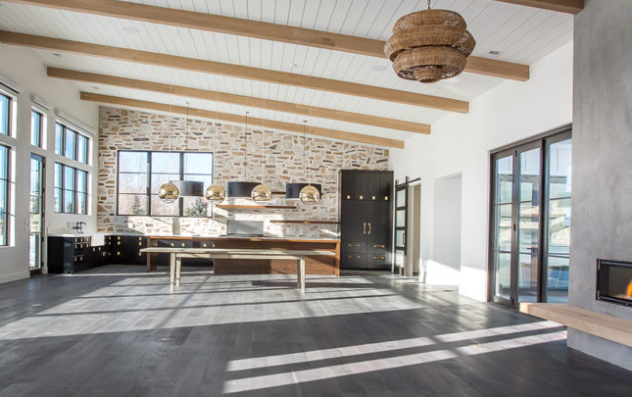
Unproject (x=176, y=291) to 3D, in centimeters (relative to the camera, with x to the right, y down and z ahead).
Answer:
(-201, 134, 736)

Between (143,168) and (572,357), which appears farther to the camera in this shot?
(143,168)

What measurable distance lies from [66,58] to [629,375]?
29.2 ft

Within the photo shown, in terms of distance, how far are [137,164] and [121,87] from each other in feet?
8.14

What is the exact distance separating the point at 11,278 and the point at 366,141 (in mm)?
7651

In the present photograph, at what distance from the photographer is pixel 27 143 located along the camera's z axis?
848 cm

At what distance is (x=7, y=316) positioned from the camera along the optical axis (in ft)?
16.7

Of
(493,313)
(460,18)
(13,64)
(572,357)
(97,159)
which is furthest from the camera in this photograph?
(97,159)

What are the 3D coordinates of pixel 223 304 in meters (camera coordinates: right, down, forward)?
(-1.14, 1.30, 6.34)

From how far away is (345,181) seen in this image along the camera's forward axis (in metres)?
12.6

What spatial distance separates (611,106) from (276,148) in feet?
29.6

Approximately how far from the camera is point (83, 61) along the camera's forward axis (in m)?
8.77

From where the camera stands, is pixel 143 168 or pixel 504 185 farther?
pixel 143 168

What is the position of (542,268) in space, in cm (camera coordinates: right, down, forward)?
(250, 77, 610)

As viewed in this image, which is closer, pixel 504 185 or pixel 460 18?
pixel 460 18

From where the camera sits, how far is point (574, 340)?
15.1 feet

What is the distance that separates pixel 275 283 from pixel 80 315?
387 centimetres

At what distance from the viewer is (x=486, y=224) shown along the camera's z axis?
24.1ft

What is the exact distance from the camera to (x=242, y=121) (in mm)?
11879

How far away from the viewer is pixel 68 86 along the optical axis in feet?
33.8

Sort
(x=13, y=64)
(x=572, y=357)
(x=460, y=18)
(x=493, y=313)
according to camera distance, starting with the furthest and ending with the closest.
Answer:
(x=13, y=64), (x=493, y=313), (x=572, y=357), (x=460, y=18)

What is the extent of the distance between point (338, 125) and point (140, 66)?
4.47 metres

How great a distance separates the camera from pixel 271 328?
16.3 feet
